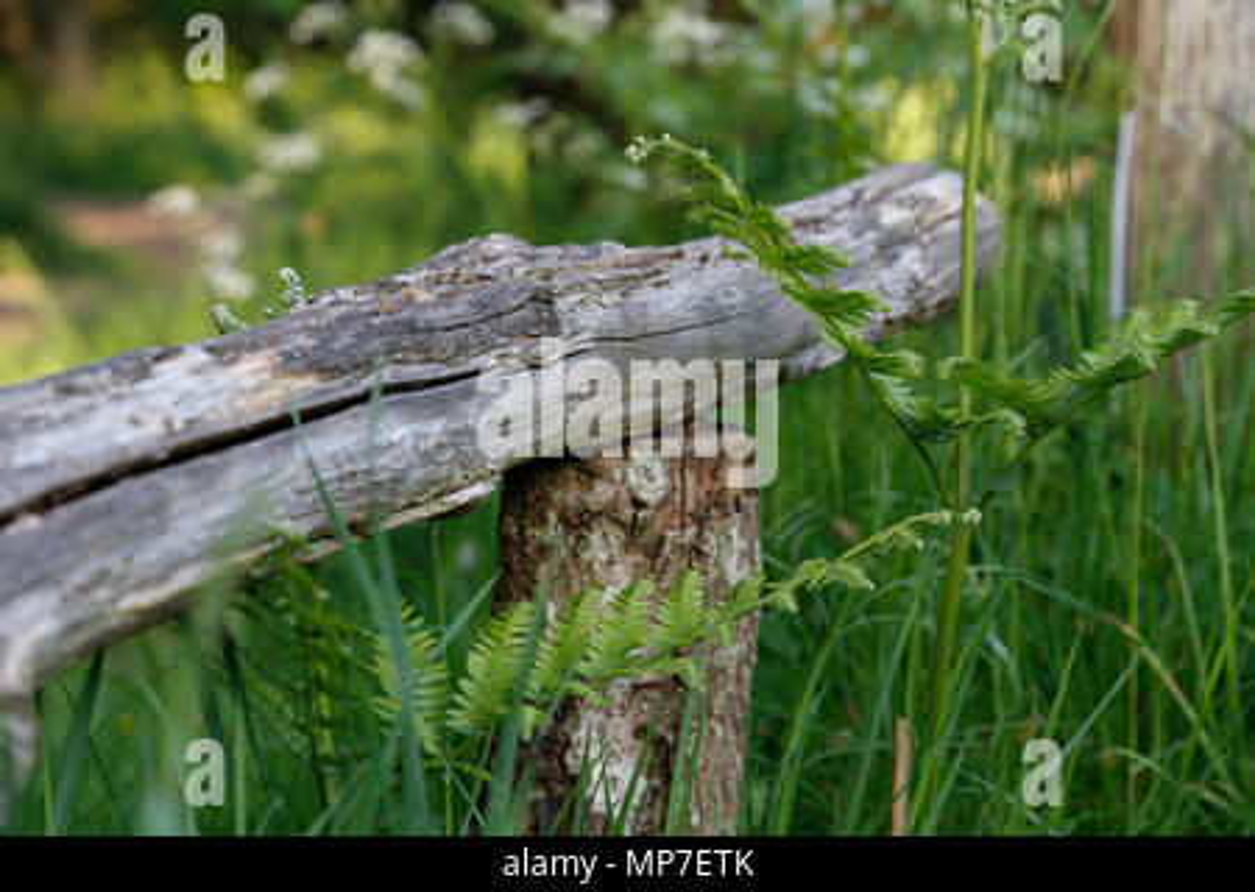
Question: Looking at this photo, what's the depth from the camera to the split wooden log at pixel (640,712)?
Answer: Approximately 1.110 meters.

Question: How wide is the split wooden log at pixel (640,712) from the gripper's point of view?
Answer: Approximately 0.150 meters.

